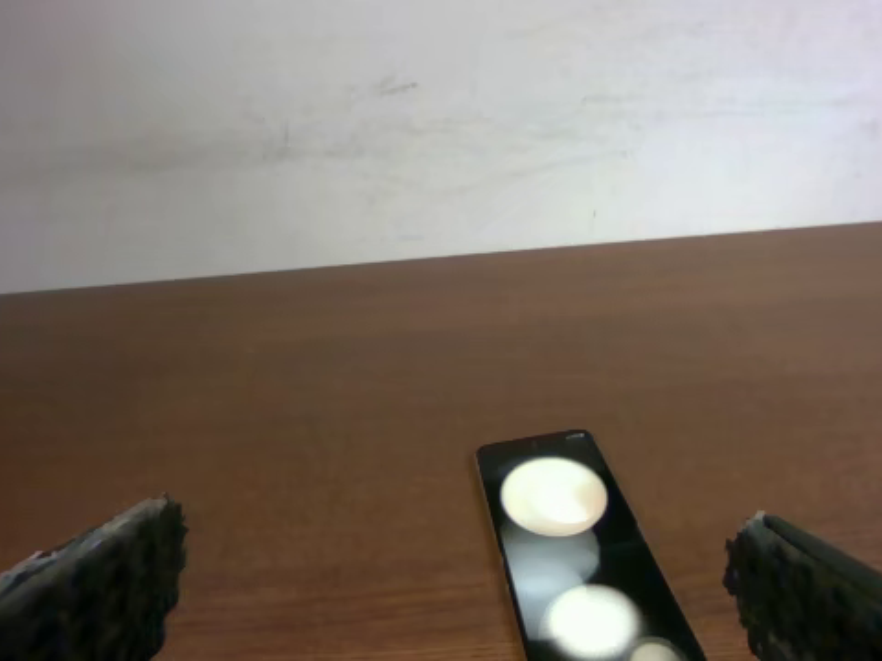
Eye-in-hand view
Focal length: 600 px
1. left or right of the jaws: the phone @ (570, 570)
right
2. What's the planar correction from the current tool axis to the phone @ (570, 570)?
right by 48 mm; down by 150 mm
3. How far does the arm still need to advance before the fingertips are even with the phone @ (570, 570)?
roughly 130 mm
